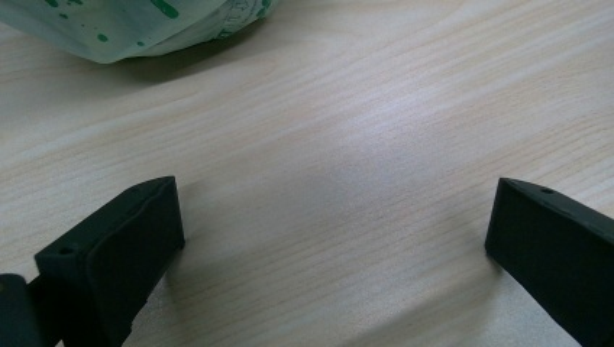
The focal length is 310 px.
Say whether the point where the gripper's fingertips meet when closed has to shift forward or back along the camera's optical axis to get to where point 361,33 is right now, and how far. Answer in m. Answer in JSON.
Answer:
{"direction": "forward", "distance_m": 0.025}

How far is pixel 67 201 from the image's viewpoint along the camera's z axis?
103mm

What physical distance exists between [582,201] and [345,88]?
0.090 meters

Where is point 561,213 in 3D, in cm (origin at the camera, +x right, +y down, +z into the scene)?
(5.3, 0.8, 6.4)

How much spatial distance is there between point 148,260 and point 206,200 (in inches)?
1.38

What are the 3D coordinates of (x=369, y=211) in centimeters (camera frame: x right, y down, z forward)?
(2.1, 1.3, 10.2)

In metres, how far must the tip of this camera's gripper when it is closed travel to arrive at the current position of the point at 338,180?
0.007

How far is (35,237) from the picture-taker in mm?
98

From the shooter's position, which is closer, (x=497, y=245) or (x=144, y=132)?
(x=497, y=245)

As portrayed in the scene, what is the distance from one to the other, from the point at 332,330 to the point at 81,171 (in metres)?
0.098

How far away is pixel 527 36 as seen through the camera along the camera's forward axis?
0.137m

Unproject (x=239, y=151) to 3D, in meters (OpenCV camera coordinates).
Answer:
(-0.023, -0.008, 0.111)

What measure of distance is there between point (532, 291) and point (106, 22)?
0.446 ft

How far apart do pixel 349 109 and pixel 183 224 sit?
2.83 inches

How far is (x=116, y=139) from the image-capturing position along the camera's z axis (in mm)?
113

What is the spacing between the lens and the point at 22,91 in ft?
0.403

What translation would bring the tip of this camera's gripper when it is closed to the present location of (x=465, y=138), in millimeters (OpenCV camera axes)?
(48, -19, 2)

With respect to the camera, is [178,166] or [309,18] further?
[309,18]

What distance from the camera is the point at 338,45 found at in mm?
134

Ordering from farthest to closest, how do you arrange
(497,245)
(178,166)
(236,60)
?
(236,60)
(178,166)
(497,245)

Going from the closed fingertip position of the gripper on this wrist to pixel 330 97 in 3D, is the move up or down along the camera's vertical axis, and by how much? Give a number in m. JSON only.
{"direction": "up", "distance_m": 0.036}

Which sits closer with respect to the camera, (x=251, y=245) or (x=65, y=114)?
(x=251, y=245)

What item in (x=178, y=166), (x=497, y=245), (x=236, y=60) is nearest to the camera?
(x=497, y=245)

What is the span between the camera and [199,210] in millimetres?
102

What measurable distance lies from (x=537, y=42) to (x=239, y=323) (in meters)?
0.163

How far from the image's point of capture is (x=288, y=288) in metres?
0.091

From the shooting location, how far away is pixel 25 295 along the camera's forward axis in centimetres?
4.9
